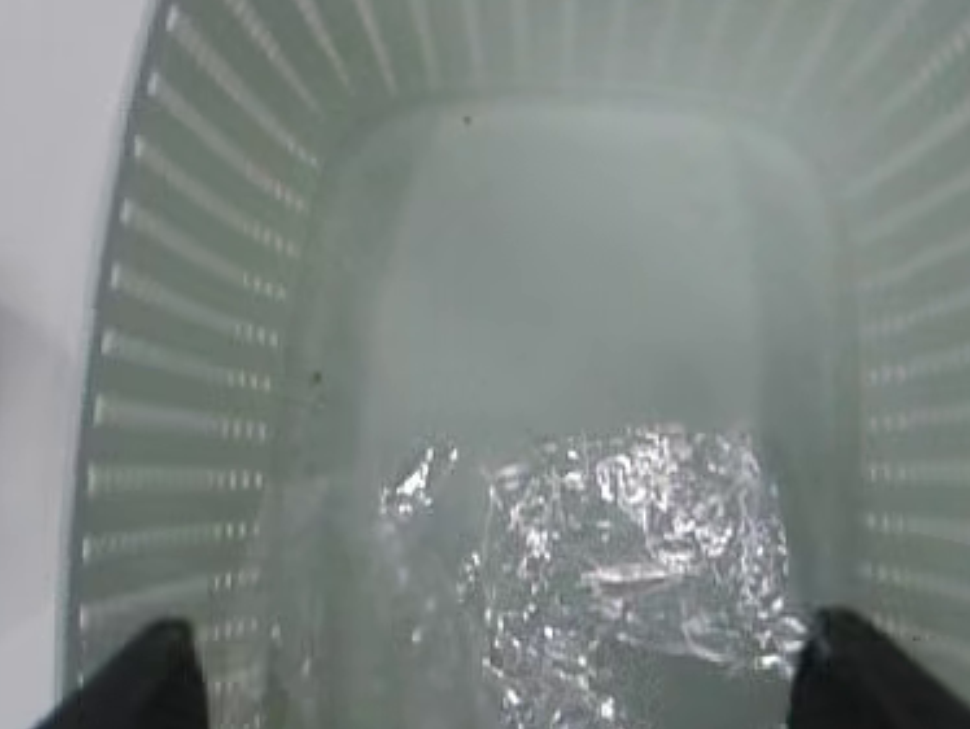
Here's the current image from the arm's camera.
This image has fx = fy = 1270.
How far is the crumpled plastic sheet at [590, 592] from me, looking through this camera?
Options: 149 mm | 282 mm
282 mm

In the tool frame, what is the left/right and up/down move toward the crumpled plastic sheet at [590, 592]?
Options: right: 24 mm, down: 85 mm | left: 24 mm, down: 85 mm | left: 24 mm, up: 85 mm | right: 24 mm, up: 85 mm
right: 24 mm, down: 85 mm

